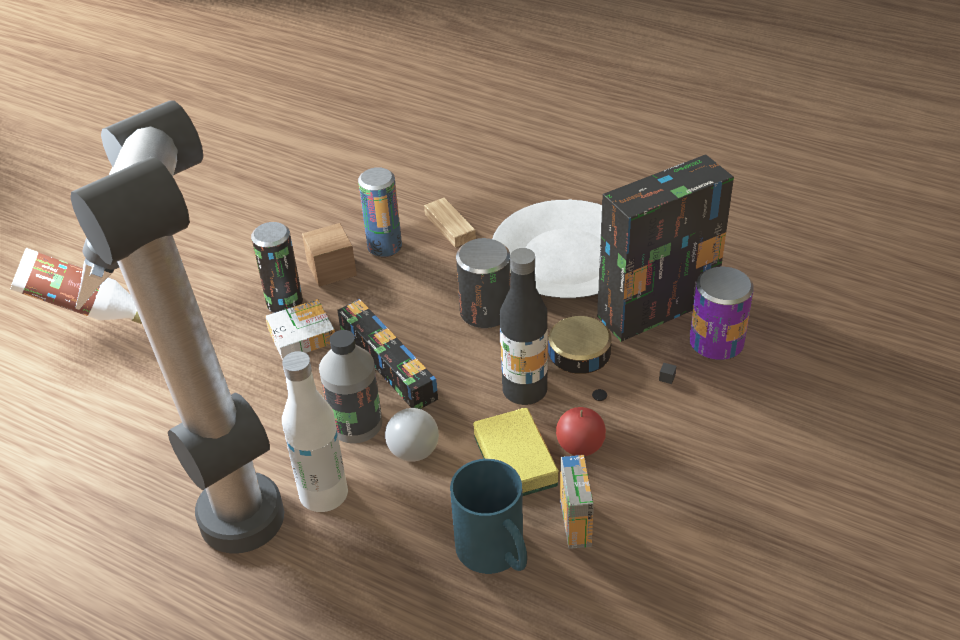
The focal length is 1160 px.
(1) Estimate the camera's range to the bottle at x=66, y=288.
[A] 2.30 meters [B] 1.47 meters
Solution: B
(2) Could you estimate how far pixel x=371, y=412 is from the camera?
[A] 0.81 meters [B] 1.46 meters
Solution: B
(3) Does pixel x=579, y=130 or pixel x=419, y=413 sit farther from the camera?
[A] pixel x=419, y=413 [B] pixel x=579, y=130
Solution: B
